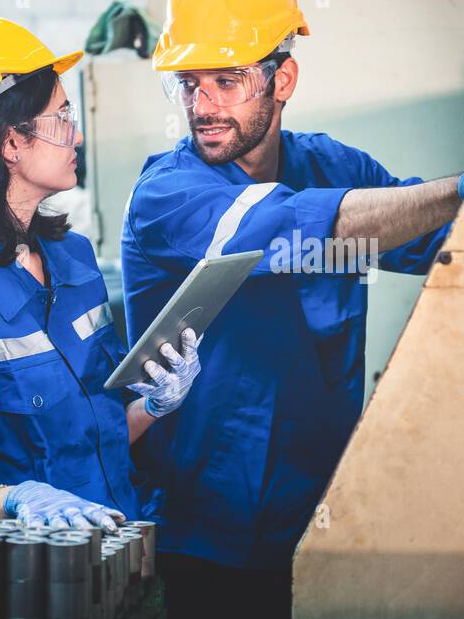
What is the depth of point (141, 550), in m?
4.18
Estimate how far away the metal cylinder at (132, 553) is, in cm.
412.5
